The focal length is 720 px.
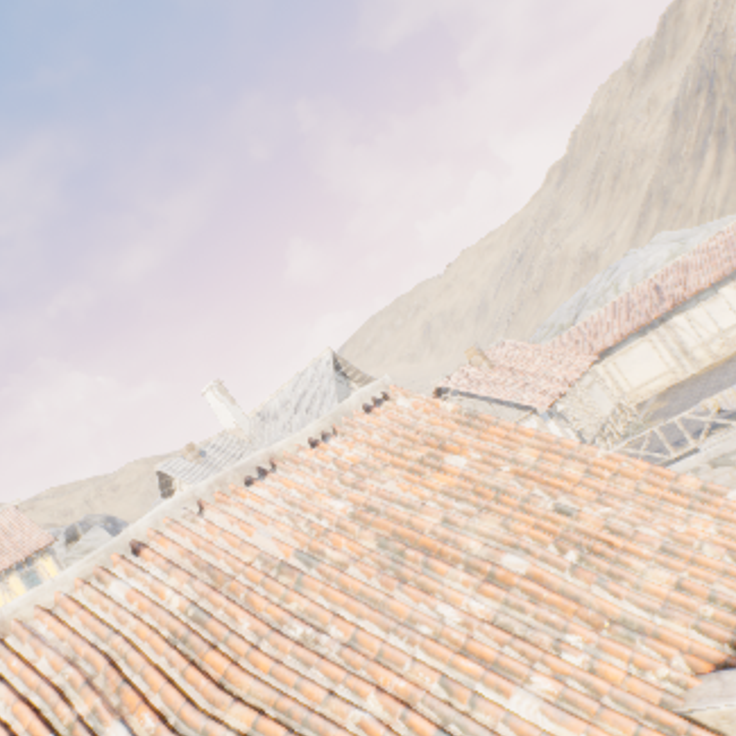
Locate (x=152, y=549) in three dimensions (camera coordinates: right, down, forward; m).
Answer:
(-1.77, 1.50, 5.65)

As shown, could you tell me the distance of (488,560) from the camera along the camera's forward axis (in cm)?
569

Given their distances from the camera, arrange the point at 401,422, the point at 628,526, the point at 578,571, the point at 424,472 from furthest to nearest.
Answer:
the point at 401,422
the point at 424,472
the point at 628,526
the point at 578,571

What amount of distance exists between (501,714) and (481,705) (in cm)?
13

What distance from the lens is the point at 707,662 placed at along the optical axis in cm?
472

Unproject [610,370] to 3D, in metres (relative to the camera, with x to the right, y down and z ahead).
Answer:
(10.98, 0.37, 35.30)

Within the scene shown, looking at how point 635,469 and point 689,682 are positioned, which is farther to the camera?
point 635,469

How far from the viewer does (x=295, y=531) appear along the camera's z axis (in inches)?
231

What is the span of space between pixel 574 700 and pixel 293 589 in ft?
6.67

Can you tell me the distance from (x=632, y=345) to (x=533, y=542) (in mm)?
30557

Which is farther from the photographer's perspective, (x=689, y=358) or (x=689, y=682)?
(x=689, y=358)

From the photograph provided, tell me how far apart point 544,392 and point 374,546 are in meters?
22.9

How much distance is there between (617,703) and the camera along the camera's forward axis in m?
4.44

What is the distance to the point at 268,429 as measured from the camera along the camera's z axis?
3471cm

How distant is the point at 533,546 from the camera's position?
5.77m

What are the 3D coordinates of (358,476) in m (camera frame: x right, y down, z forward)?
(-0.11, 1.05, 6.74)

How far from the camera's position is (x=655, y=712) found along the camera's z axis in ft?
14.3

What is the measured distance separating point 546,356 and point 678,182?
62.0 m

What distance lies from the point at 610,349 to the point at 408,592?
3177 centimetres

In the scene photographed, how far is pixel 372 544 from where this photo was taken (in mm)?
5820

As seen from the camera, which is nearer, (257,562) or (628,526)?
(257,562)

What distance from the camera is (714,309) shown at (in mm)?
32766

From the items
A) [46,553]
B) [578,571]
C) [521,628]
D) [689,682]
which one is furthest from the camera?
[46,553]
